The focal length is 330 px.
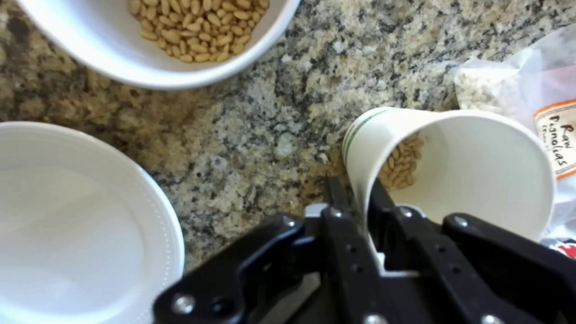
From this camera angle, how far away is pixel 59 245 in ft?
0.82

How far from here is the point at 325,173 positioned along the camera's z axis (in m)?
0.25

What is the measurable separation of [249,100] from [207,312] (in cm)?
17.1

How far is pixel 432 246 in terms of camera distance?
99mm

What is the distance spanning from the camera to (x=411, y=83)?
239mm

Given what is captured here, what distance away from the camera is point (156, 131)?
233 millimetres

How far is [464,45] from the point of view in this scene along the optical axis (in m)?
0.23

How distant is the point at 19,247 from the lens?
9.71 inches

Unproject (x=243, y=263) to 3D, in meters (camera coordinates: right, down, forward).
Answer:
(-0.014, 0.030, 0.097)

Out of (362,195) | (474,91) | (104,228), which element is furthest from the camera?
(104,228)

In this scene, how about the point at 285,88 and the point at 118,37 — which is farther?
the point at 285,88

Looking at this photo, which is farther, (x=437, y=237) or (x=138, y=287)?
(x=138, y=287)

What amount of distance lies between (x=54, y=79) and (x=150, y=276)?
156mm

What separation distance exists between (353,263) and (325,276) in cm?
2.1

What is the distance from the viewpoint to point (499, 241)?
4.27 inches

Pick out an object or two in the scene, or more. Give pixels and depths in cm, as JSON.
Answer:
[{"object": "cup", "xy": [477, 175], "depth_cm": 19.0}]

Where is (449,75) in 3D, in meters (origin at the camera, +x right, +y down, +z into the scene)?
(0.115, -0.063, 0.239)

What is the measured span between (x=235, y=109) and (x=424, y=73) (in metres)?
0.14
